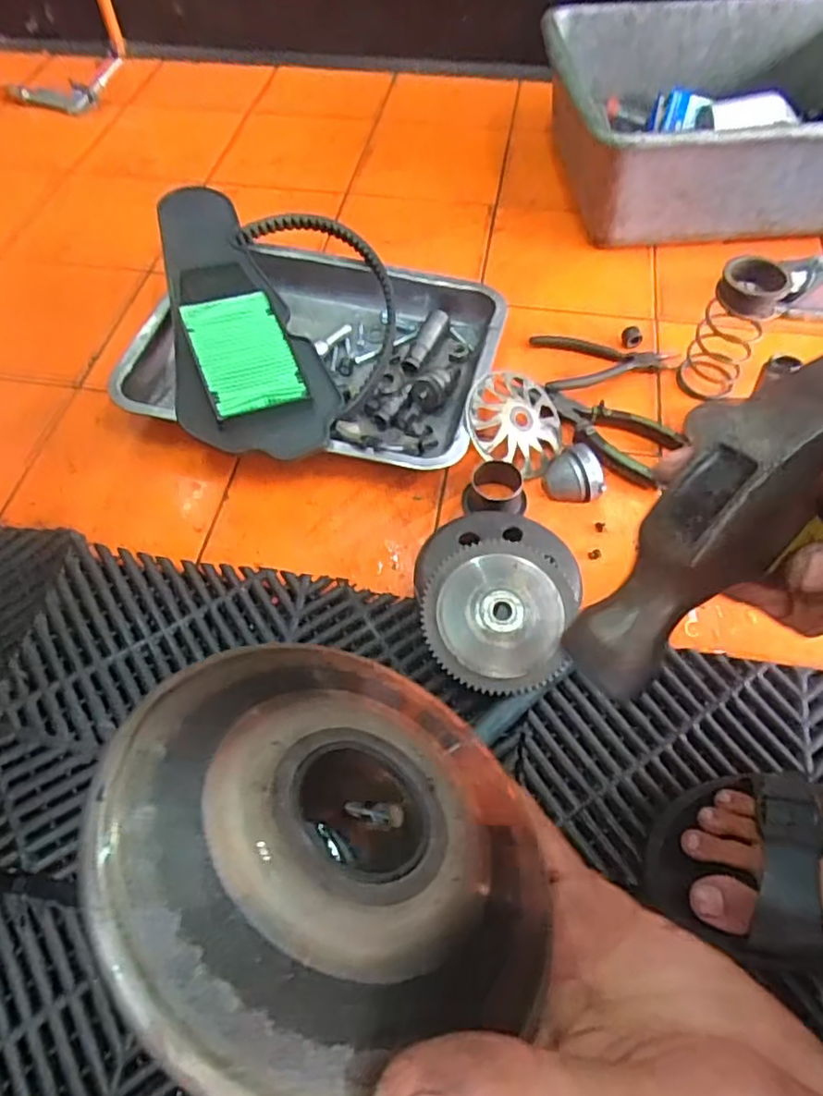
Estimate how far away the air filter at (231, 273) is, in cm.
65.0
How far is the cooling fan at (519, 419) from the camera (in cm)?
62.4
